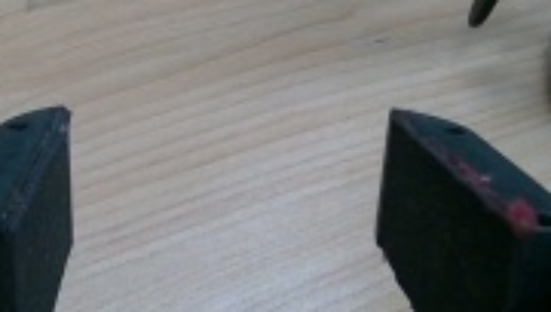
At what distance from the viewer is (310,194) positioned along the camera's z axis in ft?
0.644

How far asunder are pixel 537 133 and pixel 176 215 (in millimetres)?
126

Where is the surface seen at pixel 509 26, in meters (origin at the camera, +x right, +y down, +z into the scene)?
(0.093, -0.053, 0.285)

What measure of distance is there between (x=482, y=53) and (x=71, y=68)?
0.155 m

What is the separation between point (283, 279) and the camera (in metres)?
0.173

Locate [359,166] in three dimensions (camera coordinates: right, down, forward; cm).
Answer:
(2.4, 0.3, 20.8)

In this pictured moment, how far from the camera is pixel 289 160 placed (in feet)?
0.675

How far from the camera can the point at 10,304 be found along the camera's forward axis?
69 millimetres

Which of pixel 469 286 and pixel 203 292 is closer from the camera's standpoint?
pixel 469 286

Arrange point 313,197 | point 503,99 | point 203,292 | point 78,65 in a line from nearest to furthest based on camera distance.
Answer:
1. point 203,292
2. point 313,197
3. point 78,65
4. point 503,99

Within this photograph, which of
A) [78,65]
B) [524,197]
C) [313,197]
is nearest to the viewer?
[524,197]

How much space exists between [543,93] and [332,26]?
0.260ft

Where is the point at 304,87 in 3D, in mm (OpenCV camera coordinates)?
(9, -24, 234)

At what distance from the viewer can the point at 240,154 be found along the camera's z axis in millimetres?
205

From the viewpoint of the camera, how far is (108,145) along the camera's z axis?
0.649 feet

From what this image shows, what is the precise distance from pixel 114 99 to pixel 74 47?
0.111 ft

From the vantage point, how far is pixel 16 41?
0.231 meters

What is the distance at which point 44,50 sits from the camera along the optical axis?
22.9cm

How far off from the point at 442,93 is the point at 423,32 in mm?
40

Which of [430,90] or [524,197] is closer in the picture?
[524,197]

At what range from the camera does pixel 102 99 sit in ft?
0.701

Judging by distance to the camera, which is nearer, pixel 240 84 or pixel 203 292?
pixel 203 292

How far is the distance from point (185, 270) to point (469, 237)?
0.325 feet
